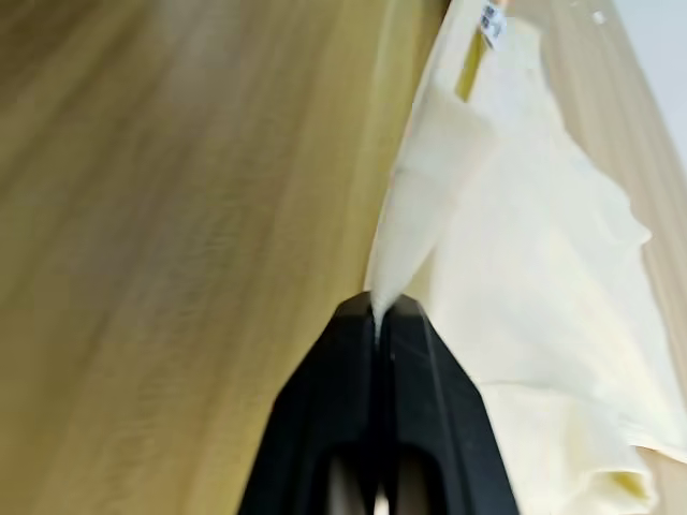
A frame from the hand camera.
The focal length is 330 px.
the point at (224, 334) depth (from camera)	12.8 cm
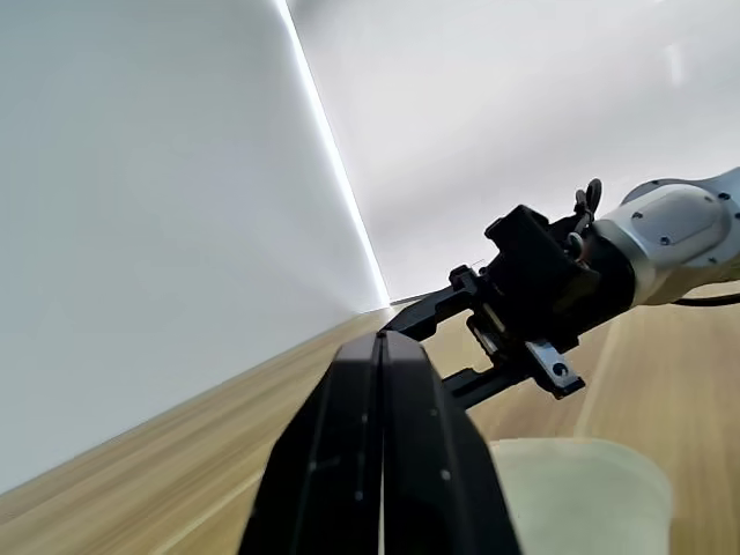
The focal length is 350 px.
the point at (296, 330) depth (from camera)	81.8 cm
